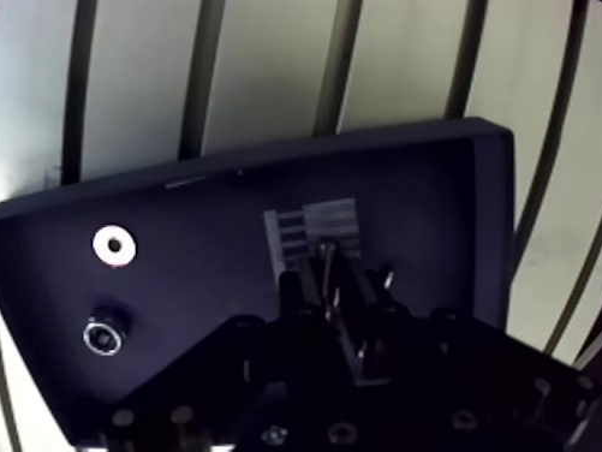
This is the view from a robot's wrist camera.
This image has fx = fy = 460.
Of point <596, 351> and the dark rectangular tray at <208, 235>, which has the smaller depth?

The dark rectangular tray at <208, 235>.

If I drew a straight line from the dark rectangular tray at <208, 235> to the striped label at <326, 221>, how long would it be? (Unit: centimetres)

4.7 cm.

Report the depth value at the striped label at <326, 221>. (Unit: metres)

0.180 m.

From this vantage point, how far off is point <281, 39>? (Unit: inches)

6.3 in.

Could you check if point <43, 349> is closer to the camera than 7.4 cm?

No.

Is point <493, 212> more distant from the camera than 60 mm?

Yes.

